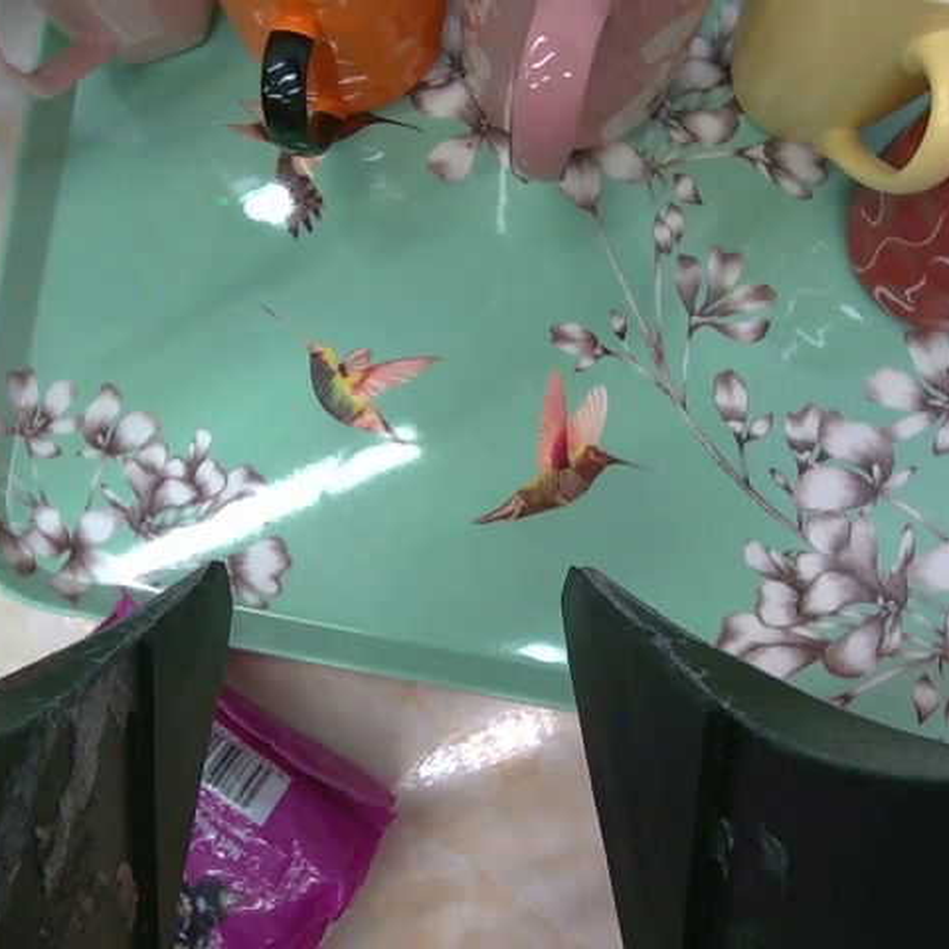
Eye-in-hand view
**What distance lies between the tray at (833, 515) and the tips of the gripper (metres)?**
0.226 m.

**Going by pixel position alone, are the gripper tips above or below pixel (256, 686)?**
Above.

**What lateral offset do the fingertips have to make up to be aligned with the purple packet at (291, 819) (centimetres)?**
3.7 cm to the left.

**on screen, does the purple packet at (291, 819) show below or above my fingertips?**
Below.

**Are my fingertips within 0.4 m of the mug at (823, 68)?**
Yes.

